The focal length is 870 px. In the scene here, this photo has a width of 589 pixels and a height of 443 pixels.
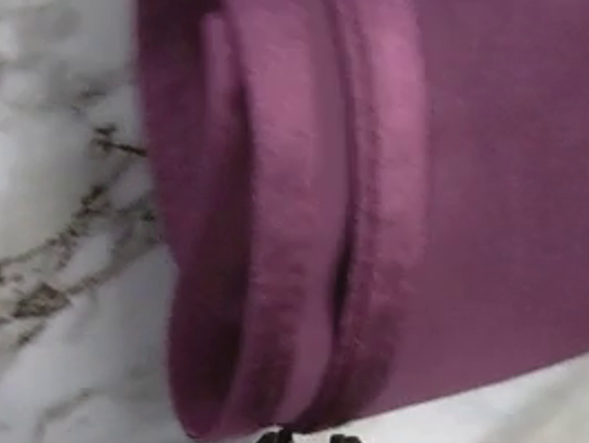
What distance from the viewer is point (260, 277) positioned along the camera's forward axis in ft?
0.37

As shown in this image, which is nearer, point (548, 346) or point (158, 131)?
point (158, 131)

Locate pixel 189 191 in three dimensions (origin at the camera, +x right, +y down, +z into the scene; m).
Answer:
(-0.015, -0.004, 0.125)

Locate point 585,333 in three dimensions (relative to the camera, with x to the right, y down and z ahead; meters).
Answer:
(0.053, 0.020, 0.155)

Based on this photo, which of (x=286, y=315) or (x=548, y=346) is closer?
(x=286, y=315)

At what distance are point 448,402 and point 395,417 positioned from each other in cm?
1.3

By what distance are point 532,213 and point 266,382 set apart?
0.167ft

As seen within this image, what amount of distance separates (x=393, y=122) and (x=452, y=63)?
16mm

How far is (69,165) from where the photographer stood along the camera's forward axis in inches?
5.17

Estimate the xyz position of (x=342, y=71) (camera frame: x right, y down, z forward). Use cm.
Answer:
(0.6, -1.8, 11.3)

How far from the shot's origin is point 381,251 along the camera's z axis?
0.12 metres

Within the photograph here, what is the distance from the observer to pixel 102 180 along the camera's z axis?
0.440 feet

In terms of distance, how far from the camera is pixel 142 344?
0.468 ft

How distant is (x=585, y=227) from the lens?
14.7cm

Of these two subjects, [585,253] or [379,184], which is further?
[585,253]

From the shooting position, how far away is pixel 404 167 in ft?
0.38

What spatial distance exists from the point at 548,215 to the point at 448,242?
0.02 metres

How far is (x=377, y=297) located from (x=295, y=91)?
0.098 ft

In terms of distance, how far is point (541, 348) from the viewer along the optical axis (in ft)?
0.49

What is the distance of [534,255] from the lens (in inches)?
5.50
